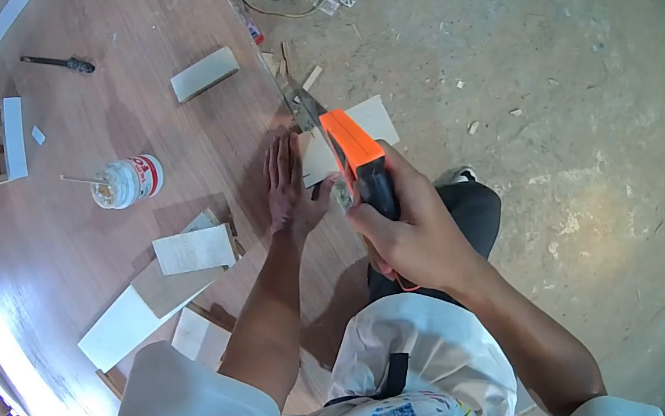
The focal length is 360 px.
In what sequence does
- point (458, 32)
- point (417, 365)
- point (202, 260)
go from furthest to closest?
point (458, 32) > point (202, 260) > point (417, 365)

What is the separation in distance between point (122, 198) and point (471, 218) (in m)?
0.666

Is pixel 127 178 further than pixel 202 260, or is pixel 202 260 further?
pixel 202 260

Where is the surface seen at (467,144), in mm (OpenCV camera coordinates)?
(517, -245, 1293)

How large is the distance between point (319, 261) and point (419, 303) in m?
0.211

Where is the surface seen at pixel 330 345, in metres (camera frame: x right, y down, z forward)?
(-0.004, 0.271, 0.670)

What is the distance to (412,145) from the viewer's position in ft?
4.332

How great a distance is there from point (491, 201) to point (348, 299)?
37.9 cm

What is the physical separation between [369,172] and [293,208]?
323 millimetres

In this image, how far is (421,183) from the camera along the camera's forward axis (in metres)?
0.252

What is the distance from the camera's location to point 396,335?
0.448 metres

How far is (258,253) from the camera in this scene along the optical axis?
0.632 metres

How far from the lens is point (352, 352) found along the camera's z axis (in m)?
0.482

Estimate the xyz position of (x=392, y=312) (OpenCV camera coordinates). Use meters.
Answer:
(0.083, 0.144, 0.473)

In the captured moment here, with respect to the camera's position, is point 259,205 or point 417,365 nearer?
point 417,365

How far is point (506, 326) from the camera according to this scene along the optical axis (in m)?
0.265

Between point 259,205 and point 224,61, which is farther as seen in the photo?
point 259,205

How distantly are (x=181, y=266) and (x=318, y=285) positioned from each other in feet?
0.816

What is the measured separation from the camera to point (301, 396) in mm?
687

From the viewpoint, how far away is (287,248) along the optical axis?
53.1 centimetres

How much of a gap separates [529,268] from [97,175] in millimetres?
1611

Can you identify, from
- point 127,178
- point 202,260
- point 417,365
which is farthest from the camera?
point 202,260

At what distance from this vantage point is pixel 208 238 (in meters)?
0.571
